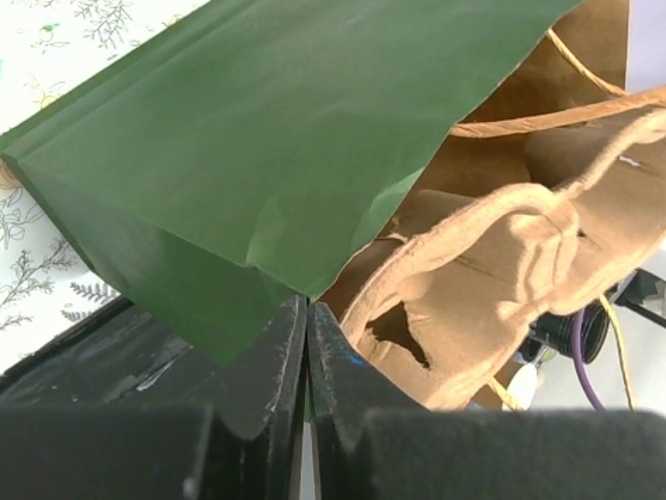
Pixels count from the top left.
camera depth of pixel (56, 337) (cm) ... 37.2
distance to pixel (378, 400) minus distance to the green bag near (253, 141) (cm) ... -12.7
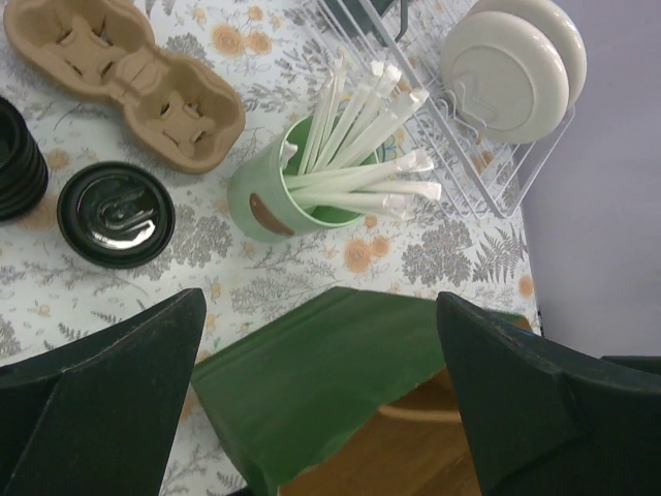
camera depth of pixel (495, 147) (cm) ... 70.8
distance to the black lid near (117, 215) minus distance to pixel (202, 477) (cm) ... -11.6
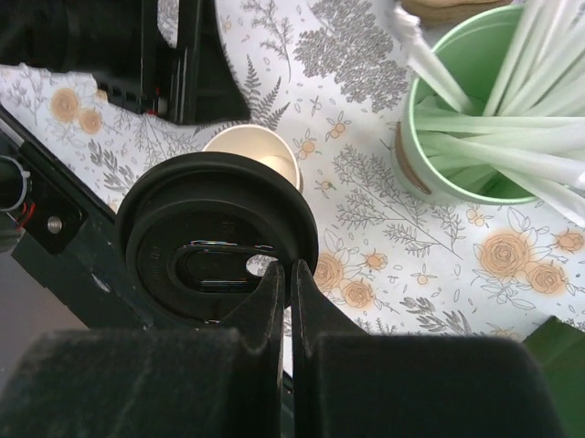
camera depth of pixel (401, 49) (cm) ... 34.2
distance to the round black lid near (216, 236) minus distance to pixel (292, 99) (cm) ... -22.0
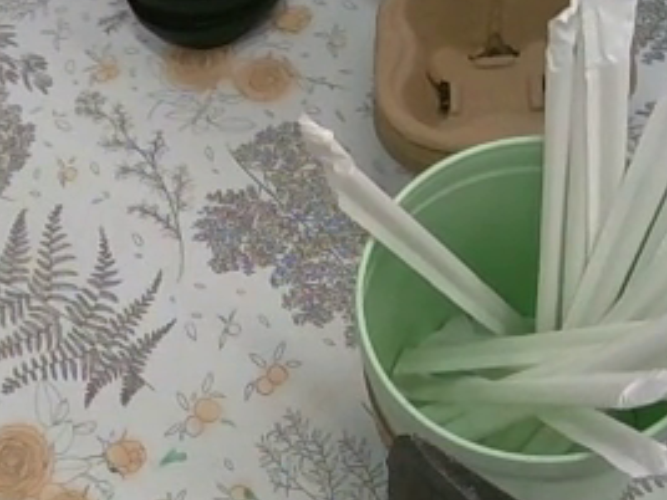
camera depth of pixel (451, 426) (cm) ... 37.0
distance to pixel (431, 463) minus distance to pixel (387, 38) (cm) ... -31.8
